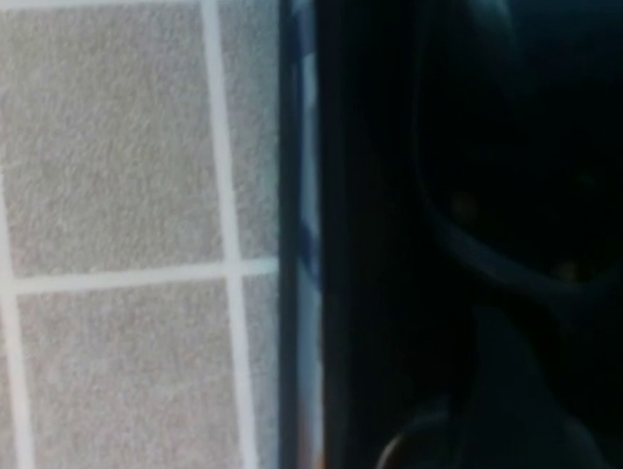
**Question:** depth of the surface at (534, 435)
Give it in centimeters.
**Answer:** 7.8 centimeters

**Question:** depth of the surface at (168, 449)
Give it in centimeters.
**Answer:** 15.8 centimeters

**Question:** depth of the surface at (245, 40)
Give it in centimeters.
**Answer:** 14.1 centimeters

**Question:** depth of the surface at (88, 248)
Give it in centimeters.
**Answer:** 15.0 centimeters

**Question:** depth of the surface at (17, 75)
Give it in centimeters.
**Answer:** 14.2 centimeters

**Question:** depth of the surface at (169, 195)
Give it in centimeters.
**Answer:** 14.9 centimeters

